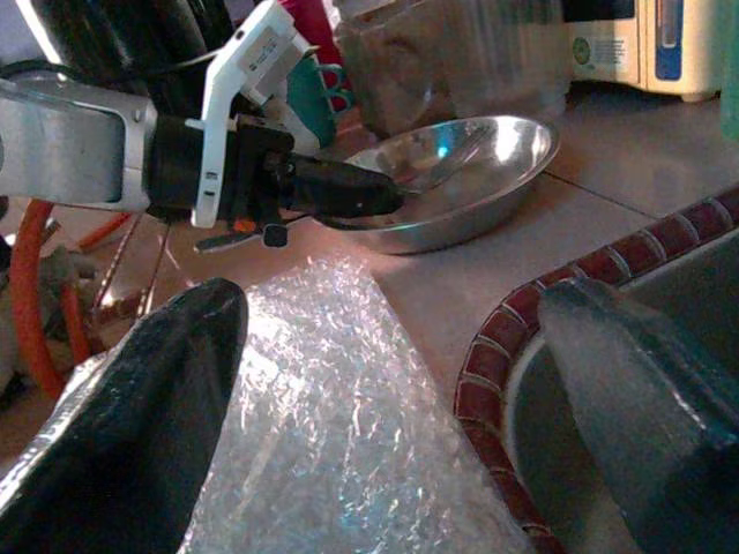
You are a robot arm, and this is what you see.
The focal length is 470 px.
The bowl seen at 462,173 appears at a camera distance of 13.5 in.
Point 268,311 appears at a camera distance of 10.0 in.
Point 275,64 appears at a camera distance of 9.2 in.
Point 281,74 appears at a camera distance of 9.4 in.
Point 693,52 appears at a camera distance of 10.7 in.
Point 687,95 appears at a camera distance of 11.4 in.
